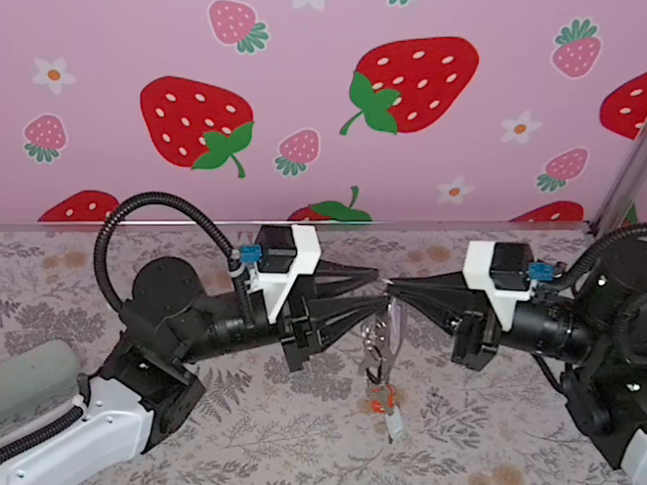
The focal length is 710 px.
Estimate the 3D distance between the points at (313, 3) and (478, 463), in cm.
66.4
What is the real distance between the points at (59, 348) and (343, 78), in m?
0.581
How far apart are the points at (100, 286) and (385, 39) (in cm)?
66.6
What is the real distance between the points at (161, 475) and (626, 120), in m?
0.898
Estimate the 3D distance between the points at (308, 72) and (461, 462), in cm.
59.9
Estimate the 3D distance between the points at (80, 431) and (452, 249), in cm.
84.6
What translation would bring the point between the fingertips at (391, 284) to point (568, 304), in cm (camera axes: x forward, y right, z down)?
-5.0, 14.2, 1.9
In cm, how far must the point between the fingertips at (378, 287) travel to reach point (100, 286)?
25.8
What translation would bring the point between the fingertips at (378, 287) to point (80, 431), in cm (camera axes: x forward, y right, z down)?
-10.5, -25.3, 11.2
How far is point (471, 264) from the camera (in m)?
0.567
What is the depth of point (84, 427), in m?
0.557
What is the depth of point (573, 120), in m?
1.113
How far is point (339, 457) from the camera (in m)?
0.969
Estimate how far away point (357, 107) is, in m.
1.103
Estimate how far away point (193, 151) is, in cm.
117.2
